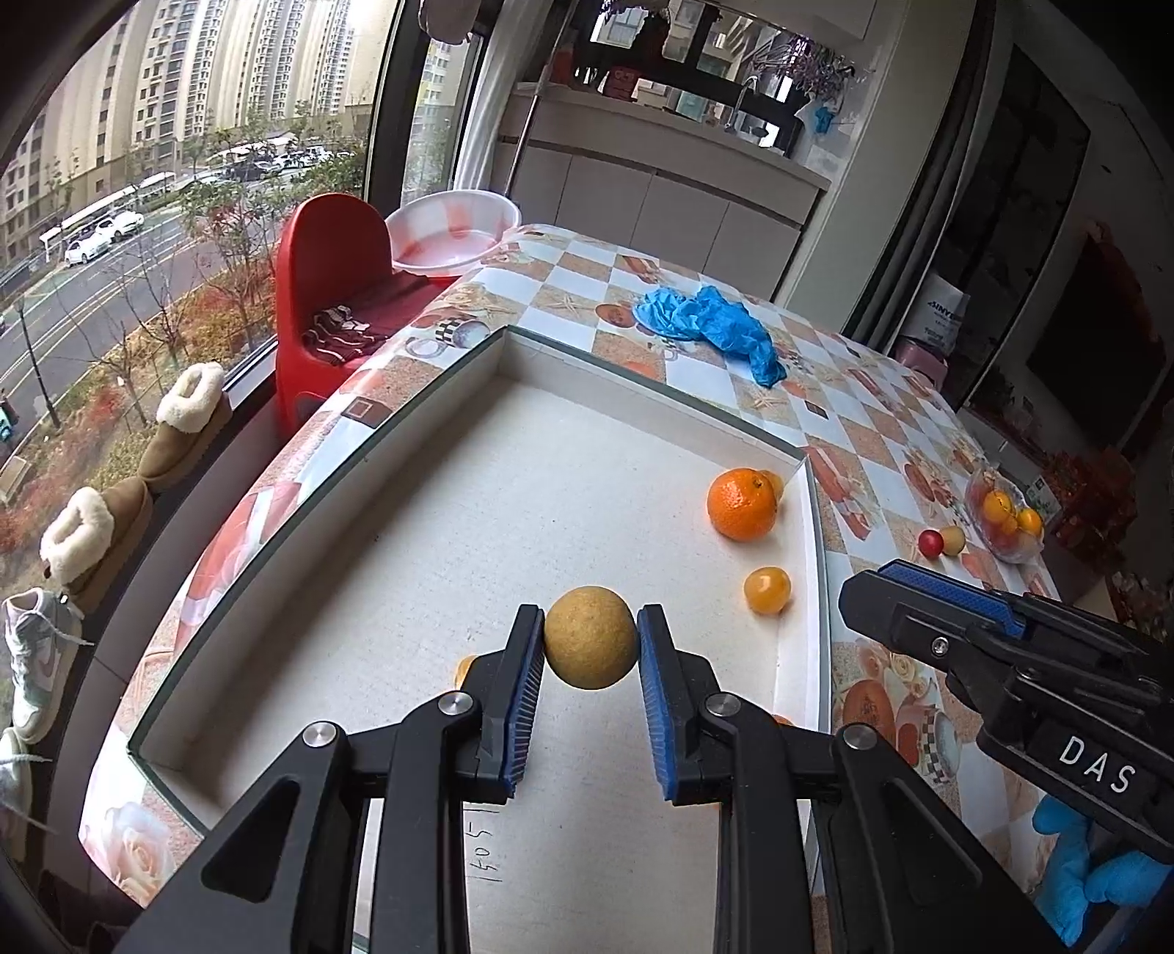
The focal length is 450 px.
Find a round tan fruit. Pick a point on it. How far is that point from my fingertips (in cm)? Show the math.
Where the fingertips would meet: pixel (591, 619), depth ~ 13.1 cm
Round tan fruit: pixel (591, 637), depth ~ 10.5 cm
Forward = object depth - fingertip depth = 10.5 - 13.1 = -2.6 cm
Right of the fingertips ~ 0.0 cm
Down from the fingertips ~ -0.2 cm
Distance = sqrt(forward**2 + right**2 + down**2) = sqrt((-2.6)**2 + 0.0**2 + (-0.2)**2) = 2.6 cm
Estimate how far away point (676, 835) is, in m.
0.13
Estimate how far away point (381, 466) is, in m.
0.19
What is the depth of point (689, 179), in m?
1.25
